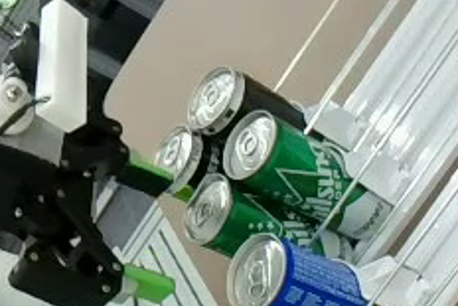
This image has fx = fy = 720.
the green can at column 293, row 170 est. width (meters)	0.051
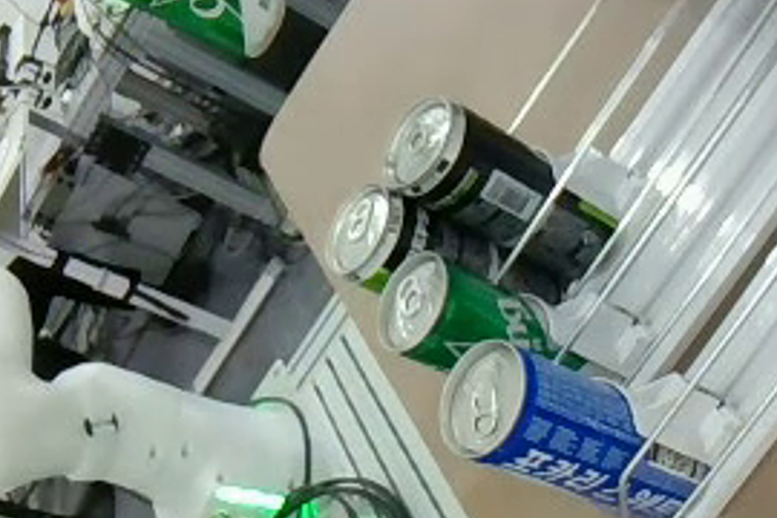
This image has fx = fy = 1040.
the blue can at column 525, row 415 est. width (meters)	0.050
